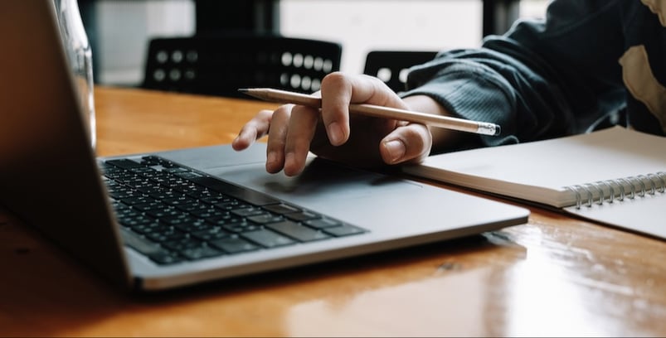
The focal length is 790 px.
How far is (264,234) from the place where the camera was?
18.0 inches

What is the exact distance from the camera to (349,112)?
701mm

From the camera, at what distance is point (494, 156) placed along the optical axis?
2.40 feet

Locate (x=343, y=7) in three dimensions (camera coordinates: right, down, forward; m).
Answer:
(0.04, -0.63, 3.11)

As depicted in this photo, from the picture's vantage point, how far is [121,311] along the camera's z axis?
0.41 m

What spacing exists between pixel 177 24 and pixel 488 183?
3.16 m

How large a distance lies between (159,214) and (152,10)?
3278 mm

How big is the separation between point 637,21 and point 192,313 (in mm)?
796

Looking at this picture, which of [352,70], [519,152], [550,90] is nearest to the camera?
[519,152]

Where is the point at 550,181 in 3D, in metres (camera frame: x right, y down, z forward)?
(0.17, 0.01, 0.63)

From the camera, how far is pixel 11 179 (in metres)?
0.55

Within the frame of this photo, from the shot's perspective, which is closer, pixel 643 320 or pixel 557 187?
pixel 643 320

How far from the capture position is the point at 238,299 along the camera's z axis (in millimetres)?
421

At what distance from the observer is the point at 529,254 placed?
504 millimetres

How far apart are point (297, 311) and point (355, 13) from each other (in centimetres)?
274

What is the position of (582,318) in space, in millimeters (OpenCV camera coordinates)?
(126, 75, 399)

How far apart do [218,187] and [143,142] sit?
1.35 feet

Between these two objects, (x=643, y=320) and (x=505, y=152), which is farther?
(x=505, y=152)

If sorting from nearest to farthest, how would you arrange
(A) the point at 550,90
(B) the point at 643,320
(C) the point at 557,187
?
(B) the point at 643,320, (C) the point at 557,187, (A) the point at 550,90

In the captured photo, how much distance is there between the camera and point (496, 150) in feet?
2.49

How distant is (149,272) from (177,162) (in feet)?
1.04

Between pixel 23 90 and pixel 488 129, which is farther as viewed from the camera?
pixel 488 129

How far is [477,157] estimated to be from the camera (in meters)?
0.73
